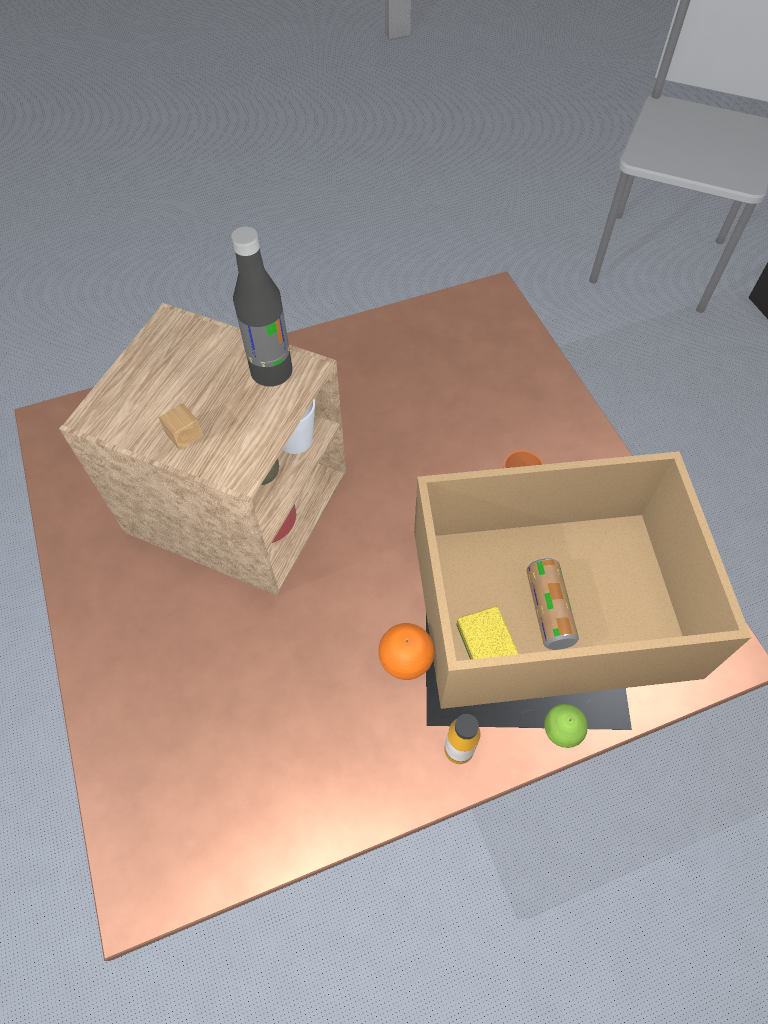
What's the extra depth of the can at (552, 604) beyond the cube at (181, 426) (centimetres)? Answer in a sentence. The camera's distance to the can at (552, 604) is greater than its distance to the cube at (181, 426) by 15.9 centimetres.
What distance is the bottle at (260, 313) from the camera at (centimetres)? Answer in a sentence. Relative to the camera, the bottle at (260, 313) sits at a depth of 92.4 centimetres.
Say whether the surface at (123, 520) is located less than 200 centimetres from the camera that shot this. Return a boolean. true
